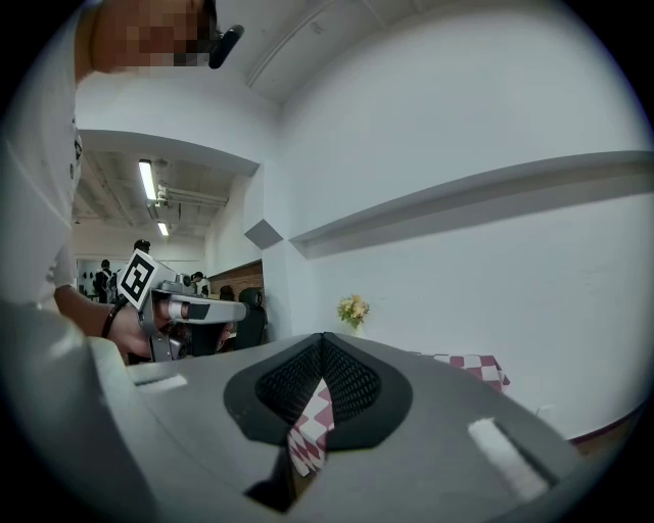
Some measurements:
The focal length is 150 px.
depth of the spot at [269, 312]:
1.24 metres.
depth of the spot at [224, 272]:
2.68 metres.
depth of the spot at [202, 224]:
4.05 metres.
depth of the spot at [185, 266]:
4.32 metres.
depth of the spot at [195, 313]:
0.16 metres.
depth of the spot at [265, 249]:
1.29 metres.
the spot at [407, 244] distance from the spot at [269, 312]:
1.16 metres.
